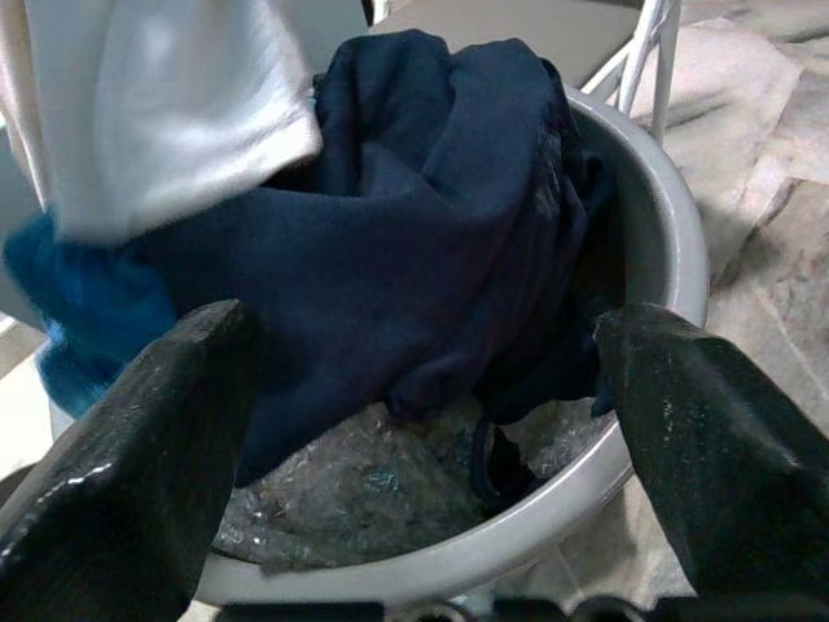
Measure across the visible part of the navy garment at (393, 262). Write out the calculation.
Real span ≈ 12.8 cm
Endpoints: (320, 83), (450, 400)
Span in pixels = √((450 − 320)² + (400 − 83)²) = 343 px
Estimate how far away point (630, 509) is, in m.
0.686
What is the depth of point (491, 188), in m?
0.178
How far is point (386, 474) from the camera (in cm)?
19.7
